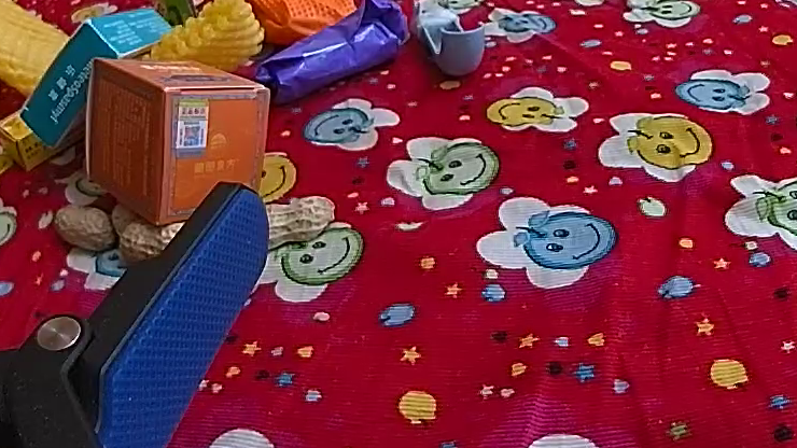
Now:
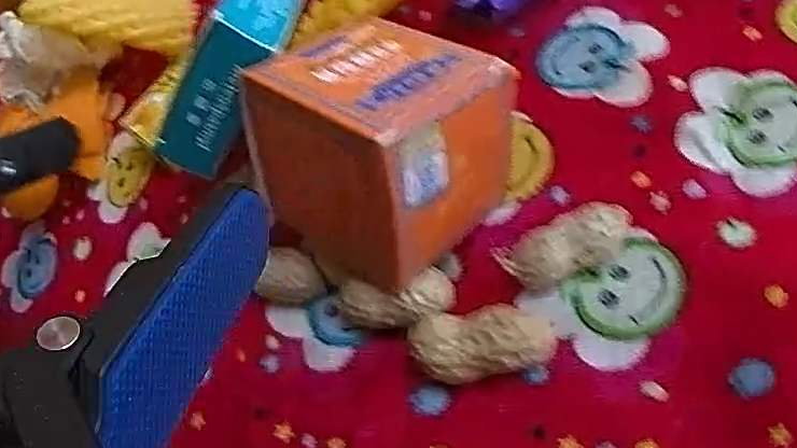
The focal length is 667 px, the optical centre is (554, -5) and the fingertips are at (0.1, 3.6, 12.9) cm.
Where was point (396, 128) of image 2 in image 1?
[178, 88]
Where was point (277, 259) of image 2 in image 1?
[81, 210]
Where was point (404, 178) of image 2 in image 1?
[176, 125]
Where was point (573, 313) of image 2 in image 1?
[279, 268]
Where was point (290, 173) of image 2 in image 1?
[107, 137]
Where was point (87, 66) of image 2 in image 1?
out of view
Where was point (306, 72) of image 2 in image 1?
[135, 63]
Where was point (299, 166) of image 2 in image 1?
[114, 127]
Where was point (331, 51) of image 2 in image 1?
[155, 62]
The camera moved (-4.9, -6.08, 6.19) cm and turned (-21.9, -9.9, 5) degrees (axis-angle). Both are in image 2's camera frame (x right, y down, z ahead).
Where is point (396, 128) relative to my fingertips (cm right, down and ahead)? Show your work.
In image 1: (178, 88)
Lens distortion: large, but it mostly cancels out here
Without the rotation = (178, 88) rotated by (21.9, 9.9, -5) degrees = (313, -142)
Shift in y = -142 - 128 = -270 px
Pixels from centre = -142 - (-5) = -137 px
Depth = (focal length × move down - pixels from centre × move ahead) / shift = (667 × (-6.08) - (-137) × 6.19) / (-270) = (-4055.36 - (-848.03)) / (-270) = -3207.33 / (-270) = 11.9 cm
Right of the camera ≈ -2.9 cm
Down from the camera ≈ 2.5 cm
Offset = (right, down, depth) - fingertips = (-2.9, 2.5, 11.9) - (0.1, 3.6, 12.9) = (-3.0, -1.1, -1.0) cm
If I closed now, would that point be between the fingertips? maybe
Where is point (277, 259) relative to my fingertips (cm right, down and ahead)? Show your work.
In image 1: (81, 210)
Lens distortion: too large to triangulate
Estimated depth ≈ 15.6 cm
Right of the camera ≈ -7.3 cm
Down from the camera ≈ 7.0 cm
Offset = (right, down, depth) - fingertips = (-7.3, 7.0, 15.6) - (0.1, 3.6, 12.9) = (-7.4, 3.4, 2.7) cm
If I closed now, would that point be between the fingertips? no
